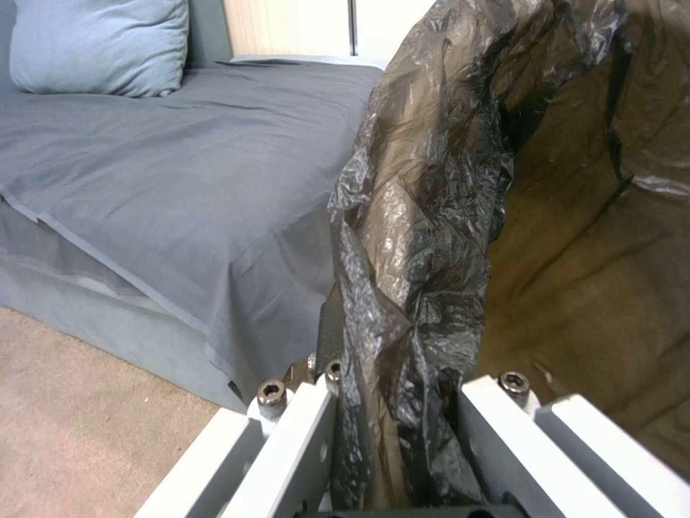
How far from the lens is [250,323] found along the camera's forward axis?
1.502ft

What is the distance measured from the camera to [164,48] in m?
0.913

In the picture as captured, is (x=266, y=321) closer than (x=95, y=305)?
Yes

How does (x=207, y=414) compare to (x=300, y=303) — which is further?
(x=207, y=414)

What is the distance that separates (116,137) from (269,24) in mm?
566

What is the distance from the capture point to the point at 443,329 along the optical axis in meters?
0.113

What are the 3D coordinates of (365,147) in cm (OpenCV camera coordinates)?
(0.8, -3.0, 11.8)

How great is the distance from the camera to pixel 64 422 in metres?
0.604

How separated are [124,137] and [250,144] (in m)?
0.284

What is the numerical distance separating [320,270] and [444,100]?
489 mm

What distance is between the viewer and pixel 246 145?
0.643 meters

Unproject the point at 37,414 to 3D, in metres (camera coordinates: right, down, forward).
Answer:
(-0.535, 0.196, 0.611)

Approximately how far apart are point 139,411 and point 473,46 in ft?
2.328

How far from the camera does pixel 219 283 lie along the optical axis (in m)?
0.437

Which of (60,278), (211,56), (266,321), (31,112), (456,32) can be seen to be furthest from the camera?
(211,56)

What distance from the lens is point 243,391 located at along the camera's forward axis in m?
0.457

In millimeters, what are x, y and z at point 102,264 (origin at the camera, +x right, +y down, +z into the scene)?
(-356, -1, 516)

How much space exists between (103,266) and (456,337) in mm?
561

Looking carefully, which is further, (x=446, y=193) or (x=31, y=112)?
(x=31, y=112)

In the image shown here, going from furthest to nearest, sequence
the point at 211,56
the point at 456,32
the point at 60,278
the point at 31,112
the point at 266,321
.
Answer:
the point at 211,56, the point at 31,112, the point at 60,278, the point at 266,321, the point at 456,32

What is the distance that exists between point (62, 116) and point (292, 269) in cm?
72.6

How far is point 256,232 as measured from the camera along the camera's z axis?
0.467 metres

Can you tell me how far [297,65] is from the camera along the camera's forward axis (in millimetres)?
975
